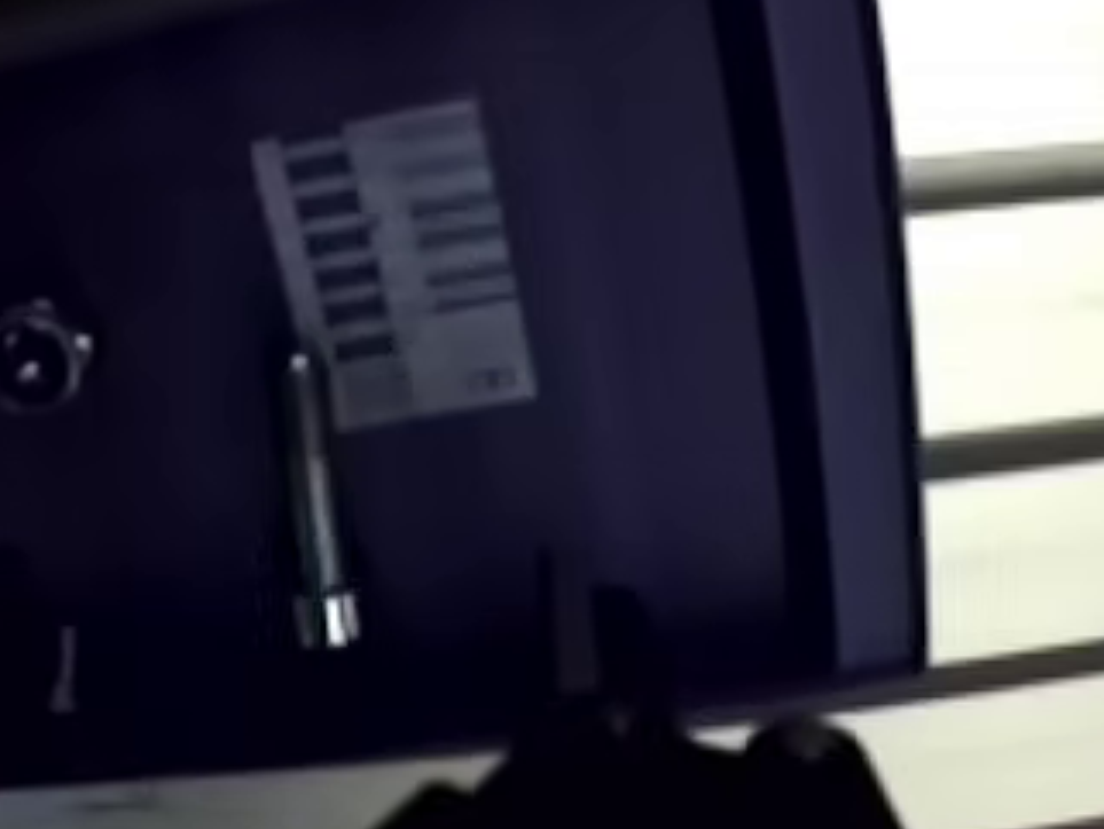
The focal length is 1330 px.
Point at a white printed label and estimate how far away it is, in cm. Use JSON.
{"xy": [376, 190], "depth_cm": 19.8}
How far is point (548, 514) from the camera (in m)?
0.223
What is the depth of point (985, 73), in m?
0.193
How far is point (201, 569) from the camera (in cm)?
23.1
